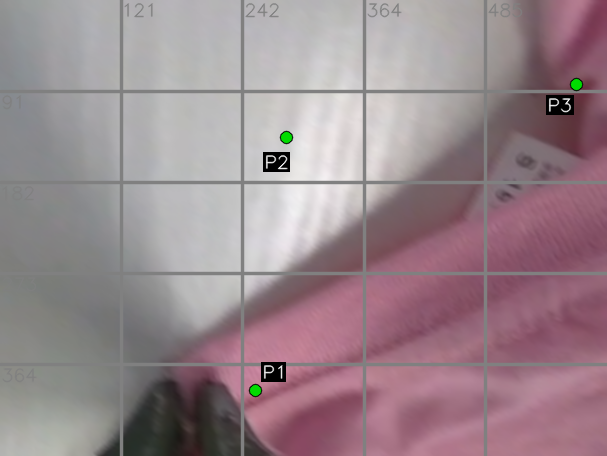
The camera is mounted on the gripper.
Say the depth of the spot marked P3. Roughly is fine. 141mm
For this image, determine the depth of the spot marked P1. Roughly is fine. 141mm
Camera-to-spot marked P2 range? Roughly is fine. 132mm
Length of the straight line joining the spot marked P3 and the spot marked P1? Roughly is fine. 81mm
